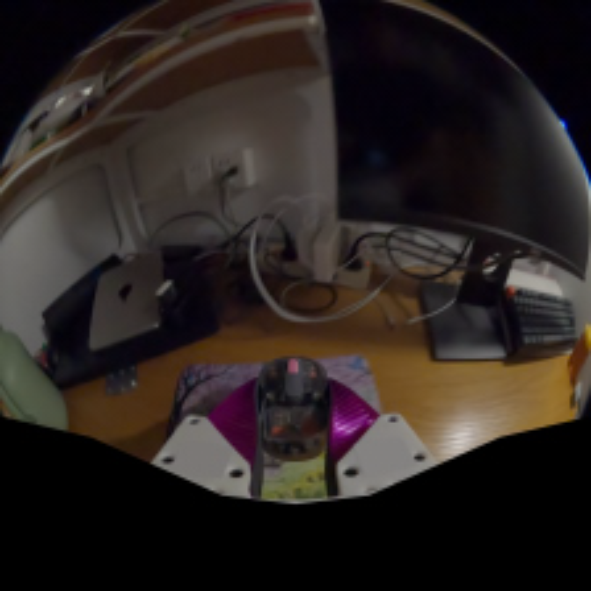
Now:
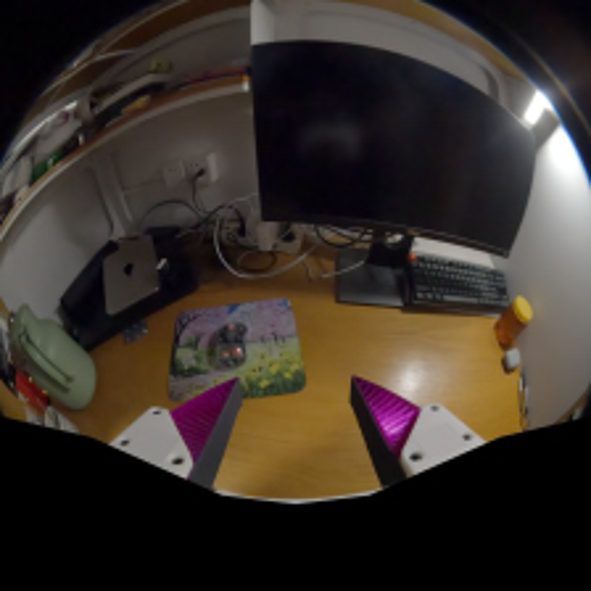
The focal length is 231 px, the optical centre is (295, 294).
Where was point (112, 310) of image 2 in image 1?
[95, 343]
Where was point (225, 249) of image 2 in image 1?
[264, 277]
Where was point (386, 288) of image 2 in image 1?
[486, 335]
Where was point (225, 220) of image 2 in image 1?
[263, 238]
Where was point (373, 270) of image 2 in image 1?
[467, 311]
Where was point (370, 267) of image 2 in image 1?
[463, 308]
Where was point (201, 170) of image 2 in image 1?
[234, 168]
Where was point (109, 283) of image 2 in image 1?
[98, 307]
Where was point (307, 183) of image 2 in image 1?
[420, 156]
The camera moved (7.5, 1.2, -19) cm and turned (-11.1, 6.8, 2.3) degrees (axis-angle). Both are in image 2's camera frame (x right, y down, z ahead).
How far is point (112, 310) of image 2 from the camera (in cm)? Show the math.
Same point in image 1: (95, 343)
Lens distortion: too large to triangulate
Depth by eye: about 43.6 cm
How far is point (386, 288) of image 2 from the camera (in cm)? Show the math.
Same point in image 1: (486, 335)
Lens distortion: too large to triangulate
Depth by eye: about 51.7 cm
